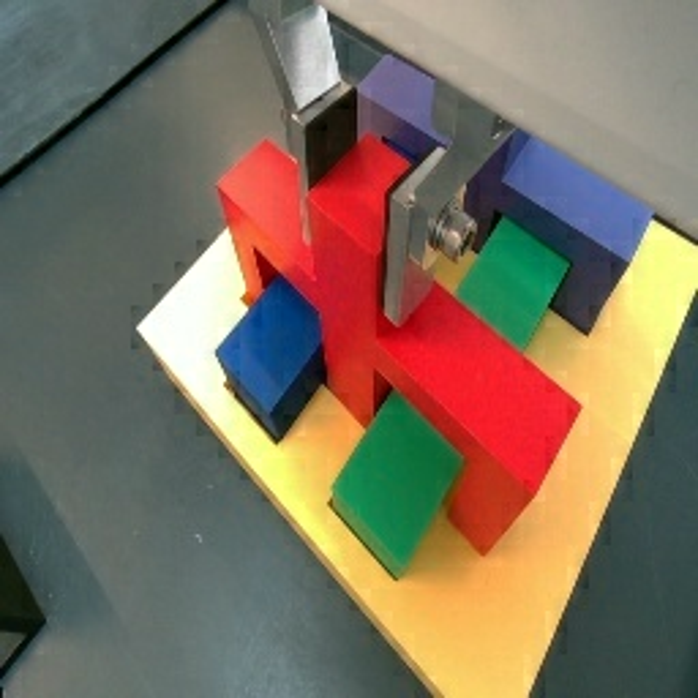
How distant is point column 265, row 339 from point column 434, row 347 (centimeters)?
8.4
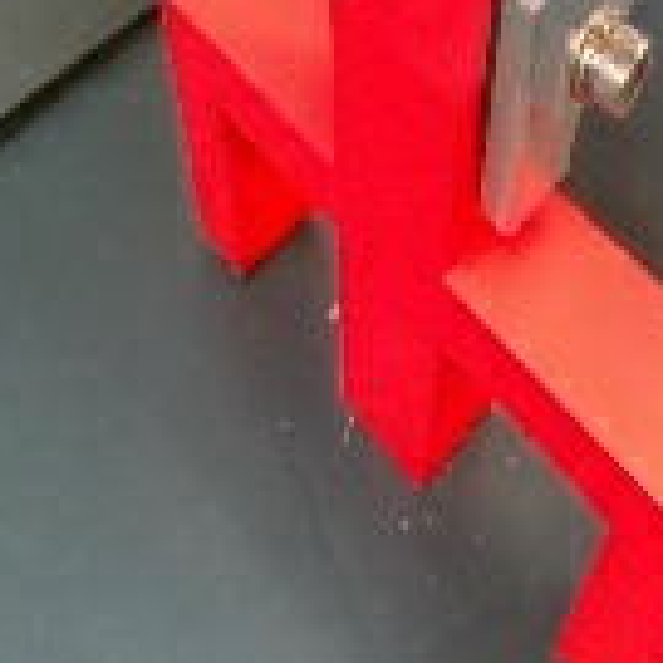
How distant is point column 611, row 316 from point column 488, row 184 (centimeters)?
3.3
